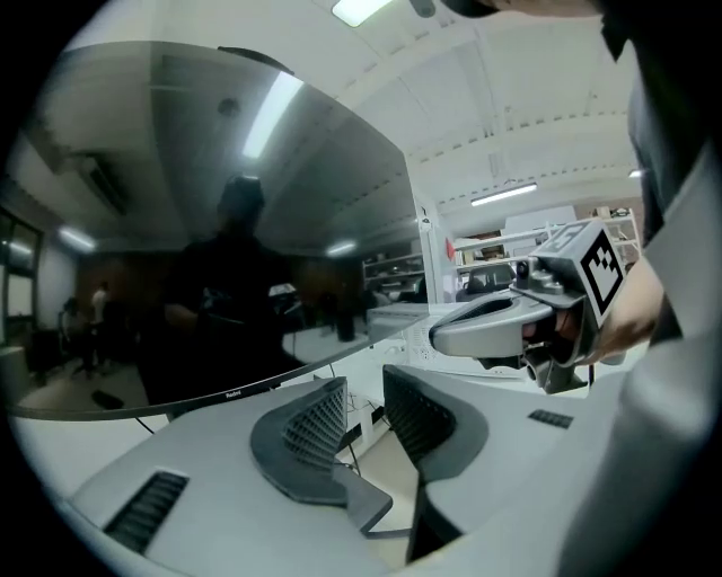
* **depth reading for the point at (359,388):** 60.1 centimetres.
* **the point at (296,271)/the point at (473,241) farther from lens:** The point at (473,241).
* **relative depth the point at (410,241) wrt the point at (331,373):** -18.1 centimetres.
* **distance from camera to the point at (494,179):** 231.0 centimetres.
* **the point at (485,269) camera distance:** 114.2 centimetres.
